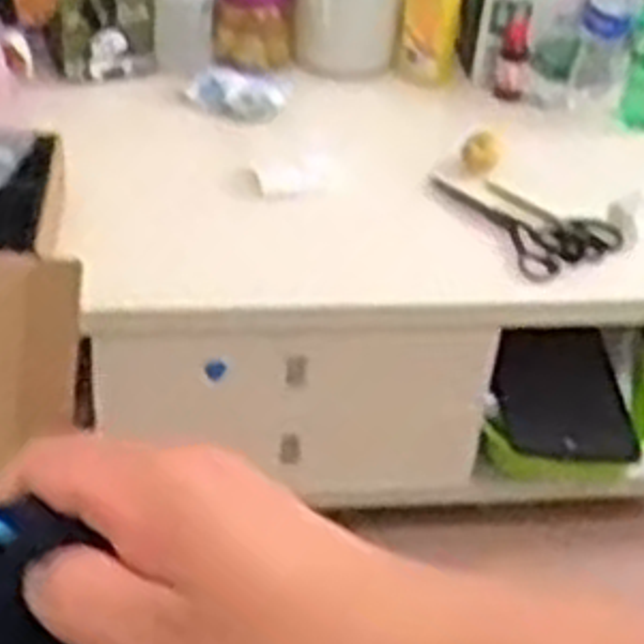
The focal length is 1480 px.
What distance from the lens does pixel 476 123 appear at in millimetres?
1921

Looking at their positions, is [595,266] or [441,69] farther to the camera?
[441,69]

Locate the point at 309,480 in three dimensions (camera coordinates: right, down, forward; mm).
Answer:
(-17, 208, 1933)

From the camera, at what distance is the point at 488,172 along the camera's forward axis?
1.868m

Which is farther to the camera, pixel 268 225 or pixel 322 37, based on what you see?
pixel 322 37

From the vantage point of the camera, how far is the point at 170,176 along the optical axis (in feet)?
6.195

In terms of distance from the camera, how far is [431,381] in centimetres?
182.9

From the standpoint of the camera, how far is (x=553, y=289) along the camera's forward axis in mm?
1766

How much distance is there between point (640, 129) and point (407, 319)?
16.70 inches

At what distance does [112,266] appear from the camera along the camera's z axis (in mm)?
1968

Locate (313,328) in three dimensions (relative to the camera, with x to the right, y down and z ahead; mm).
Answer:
(-10, 8, 1751)

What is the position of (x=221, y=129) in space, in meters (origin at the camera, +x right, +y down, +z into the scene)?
(-0.124, -0.236, 1.847)

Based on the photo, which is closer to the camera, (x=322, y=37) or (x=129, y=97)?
(x=129, y=97)

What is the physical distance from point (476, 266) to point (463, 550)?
1.378 feet

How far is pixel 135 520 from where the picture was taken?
37.8cm

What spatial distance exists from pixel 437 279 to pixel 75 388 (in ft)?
1.516

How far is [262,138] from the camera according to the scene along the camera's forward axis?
1.851 metres

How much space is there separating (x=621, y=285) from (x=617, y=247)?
5.4 centimetres

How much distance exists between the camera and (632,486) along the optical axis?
1.915 meters

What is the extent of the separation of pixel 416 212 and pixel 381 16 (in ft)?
1.201

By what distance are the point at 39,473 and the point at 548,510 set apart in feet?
5.267
